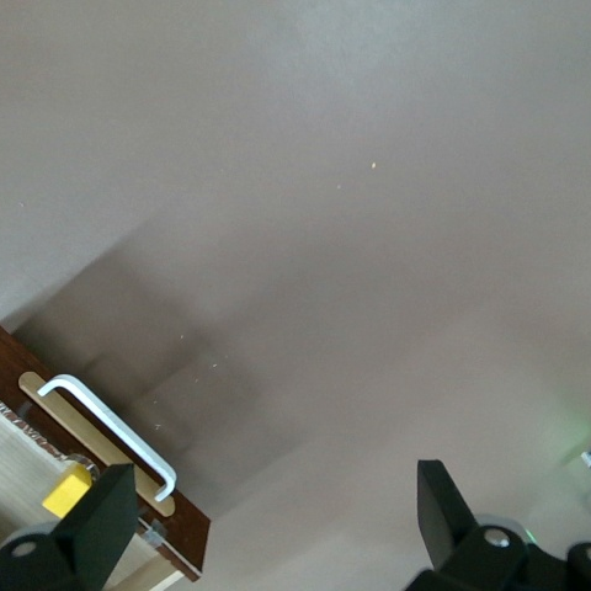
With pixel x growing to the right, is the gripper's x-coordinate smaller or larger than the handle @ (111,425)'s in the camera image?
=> larger
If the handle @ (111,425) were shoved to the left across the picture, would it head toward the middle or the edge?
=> the edge
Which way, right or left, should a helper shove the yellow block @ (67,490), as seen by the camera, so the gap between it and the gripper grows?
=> left
